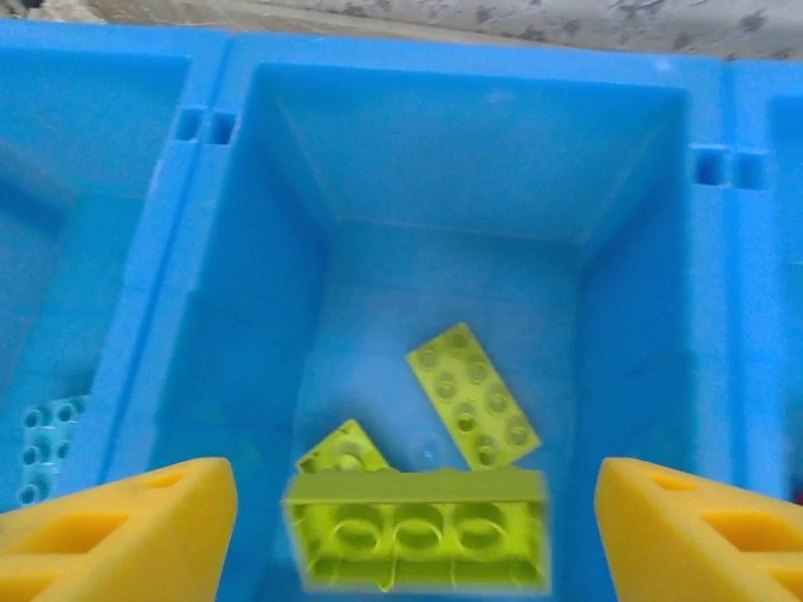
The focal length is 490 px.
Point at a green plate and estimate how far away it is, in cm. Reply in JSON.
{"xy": [473, 395], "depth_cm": 21.8}
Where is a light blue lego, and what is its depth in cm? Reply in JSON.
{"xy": [44, 439], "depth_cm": 22.0}
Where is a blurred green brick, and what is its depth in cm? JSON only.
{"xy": [418, 534], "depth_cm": 10.9}
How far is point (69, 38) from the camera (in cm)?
16.6
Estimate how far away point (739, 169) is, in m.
0.13
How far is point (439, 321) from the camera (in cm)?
24.1
